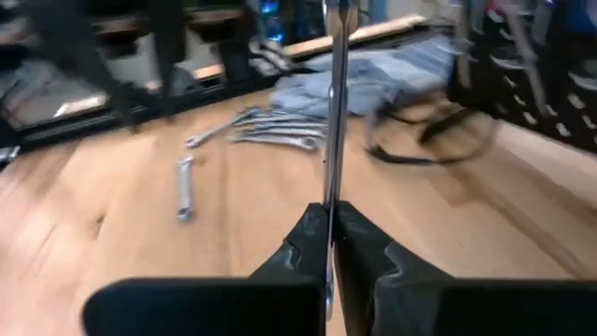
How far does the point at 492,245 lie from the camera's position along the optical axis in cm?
21.2

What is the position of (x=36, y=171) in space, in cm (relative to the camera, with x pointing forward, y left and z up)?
(40.4, 34.7, -0.7)

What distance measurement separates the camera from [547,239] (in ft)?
0.685

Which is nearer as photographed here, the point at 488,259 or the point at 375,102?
the point at 488,259

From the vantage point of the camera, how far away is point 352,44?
1.761 feet

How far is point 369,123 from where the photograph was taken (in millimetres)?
348

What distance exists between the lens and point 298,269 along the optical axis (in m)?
0.062

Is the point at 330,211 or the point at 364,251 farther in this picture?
the point at 330,211

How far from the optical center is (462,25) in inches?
10.02

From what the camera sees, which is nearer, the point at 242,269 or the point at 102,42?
the point at 102,42

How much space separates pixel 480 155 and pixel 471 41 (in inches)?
4.03

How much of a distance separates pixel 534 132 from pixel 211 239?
297 mm

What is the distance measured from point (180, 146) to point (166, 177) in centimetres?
6.2

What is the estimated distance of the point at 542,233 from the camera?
0.697 ft

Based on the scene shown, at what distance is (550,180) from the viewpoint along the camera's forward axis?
0.810ft

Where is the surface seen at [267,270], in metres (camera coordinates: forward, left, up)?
(0.061, 0.006, -0.021)

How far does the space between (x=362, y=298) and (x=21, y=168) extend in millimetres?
526
